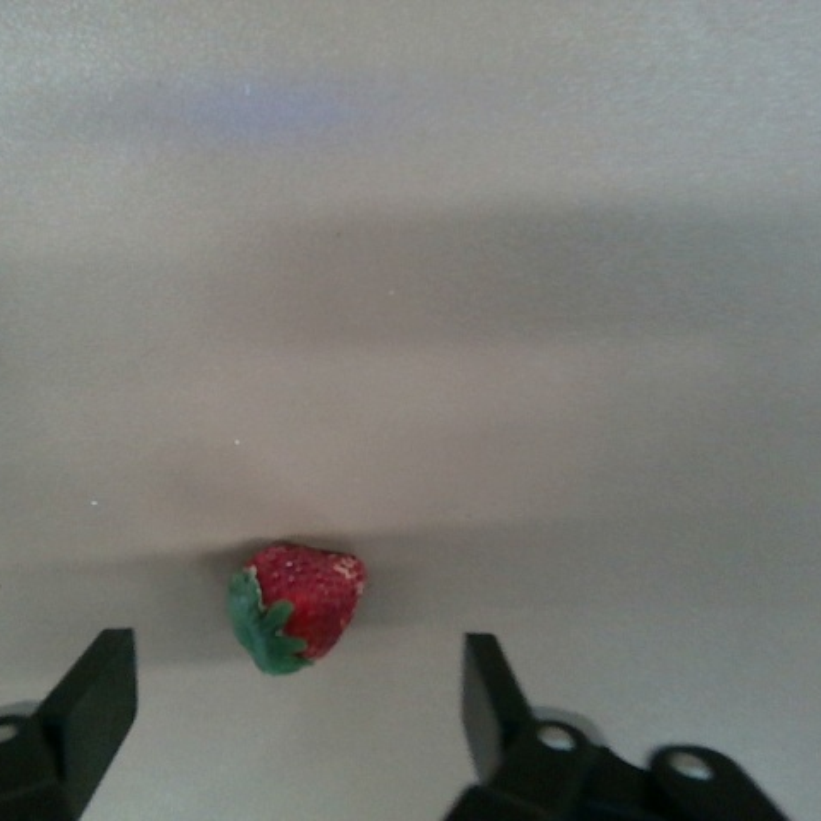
depth from camera for the strawberry at pixel 296,594
Report lengths in m. No need to be exact.
approximately 0.17 metres

